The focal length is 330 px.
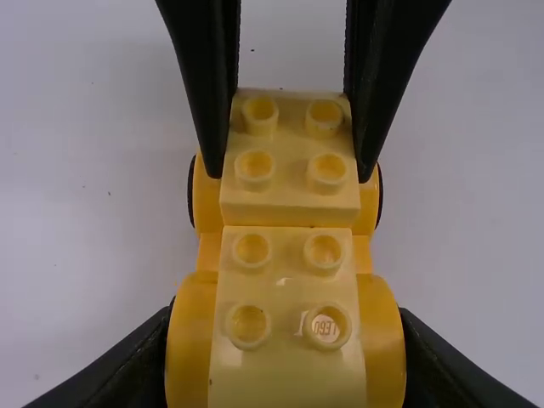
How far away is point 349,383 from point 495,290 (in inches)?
3.09

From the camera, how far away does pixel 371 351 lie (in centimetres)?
7.3

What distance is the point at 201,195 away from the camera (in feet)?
0.31

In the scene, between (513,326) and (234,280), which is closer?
(234,280)

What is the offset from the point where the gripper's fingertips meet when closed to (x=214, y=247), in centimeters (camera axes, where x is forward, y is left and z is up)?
(0.0, 1.9, 2.3)

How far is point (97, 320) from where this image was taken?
108 mm

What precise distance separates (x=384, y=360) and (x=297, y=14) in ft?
0.62

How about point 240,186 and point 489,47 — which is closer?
point 240,186

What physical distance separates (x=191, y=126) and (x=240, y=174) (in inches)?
3.24

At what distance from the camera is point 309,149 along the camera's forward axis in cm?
8.4

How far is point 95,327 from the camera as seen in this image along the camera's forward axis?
107mm

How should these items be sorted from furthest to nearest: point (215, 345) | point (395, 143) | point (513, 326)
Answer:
point (395, 143), point (513, 326), point (215, 345)

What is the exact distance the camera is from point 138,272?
0.381 feet

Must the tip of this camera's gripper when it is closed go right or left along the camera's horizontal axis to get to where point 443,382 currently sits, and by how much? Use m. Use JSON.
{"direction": "right", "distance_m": 0.028}

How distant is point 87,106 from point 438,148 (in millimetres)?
161

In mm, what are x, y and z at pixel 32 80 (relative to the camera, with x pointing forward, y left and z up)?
(161, 121, 62)

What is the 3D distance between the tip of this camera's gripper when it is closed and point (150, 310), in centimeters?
4.6

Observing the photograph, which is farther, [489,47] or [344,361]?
[489,47]

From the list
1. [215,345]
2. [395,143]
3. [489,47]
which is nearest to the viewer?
[215,345]

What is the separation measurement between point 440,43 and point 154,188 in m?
0.17

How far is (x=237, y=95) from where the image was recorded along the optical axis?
89 millimetres

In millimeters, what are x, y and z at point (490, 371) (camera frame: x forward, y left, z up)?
(103, -66, -52)

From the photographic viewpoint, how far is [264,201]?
7.7 centimetres

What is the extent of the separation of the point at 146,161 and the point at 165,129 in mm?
18

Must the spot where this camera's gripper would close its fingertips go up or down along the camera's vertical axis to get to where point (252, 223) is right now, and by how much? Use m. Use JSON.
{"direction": "up", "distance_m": 0.030}

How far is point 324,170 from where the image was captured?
82 mm

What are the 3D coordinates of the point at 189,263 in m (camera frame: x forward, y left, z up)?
(0.118, 0.032, -0.020)
